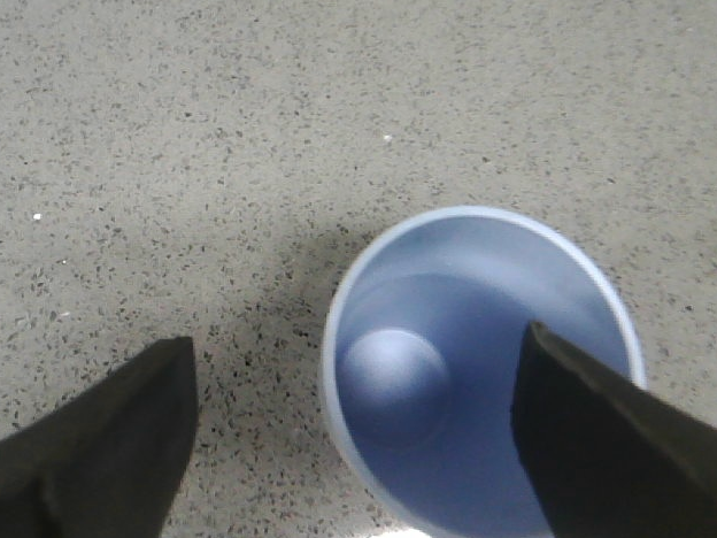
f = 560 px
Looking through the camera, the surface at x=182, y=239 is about 0.236 metres away.
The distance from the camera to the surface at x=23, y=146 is 0.236 metres.
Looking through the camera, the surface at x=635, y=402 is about 0.082 metres away.
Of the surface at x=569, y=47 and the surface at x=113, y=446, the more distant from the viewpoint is the surface at x=569, y=47.
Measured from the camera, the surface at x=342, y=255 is 0.245 metres away.
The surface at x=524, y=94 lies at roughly 0.284 metres from the camera.
